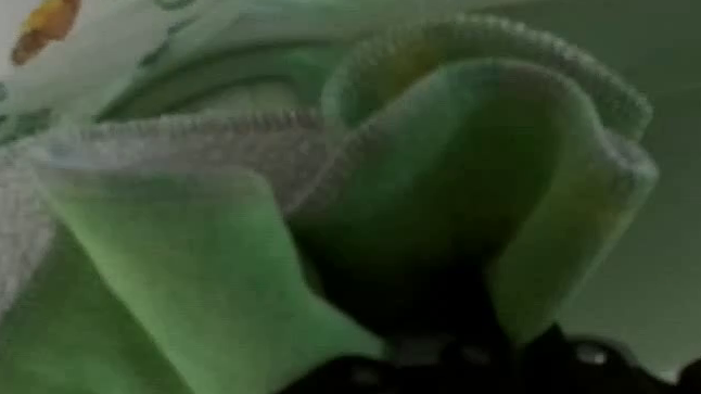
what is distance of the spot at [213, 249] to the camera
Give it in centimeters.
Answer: That's 12.7 centimeters.
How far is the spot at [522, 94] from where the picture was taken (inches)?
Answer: 5.1 inches from the camera.
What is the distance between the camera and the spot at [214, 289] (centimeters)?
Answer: Roughly 13.0 centimeters from the viewpoint.
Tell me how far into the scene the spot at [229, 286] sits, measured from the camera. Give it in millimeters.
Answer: I'd estimate 129 millimeters.
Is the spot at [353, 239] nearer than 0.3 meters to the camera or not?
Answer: Yes
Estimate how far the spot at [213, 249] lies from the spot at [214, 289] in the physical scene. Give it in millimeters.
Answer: 7 millimeters
